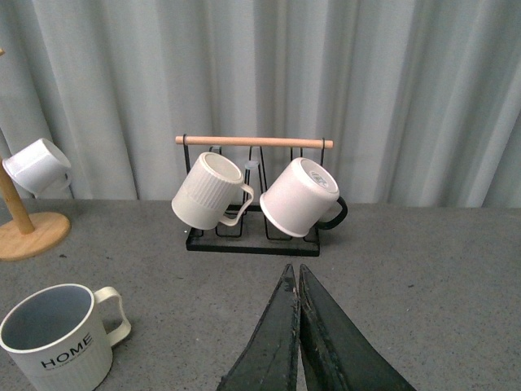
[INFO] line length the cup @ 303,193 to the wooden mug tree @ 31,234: 49.1cm.
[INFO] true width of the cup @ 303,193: 11.3cm.
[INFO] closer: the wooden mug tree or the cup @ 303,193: The cup.
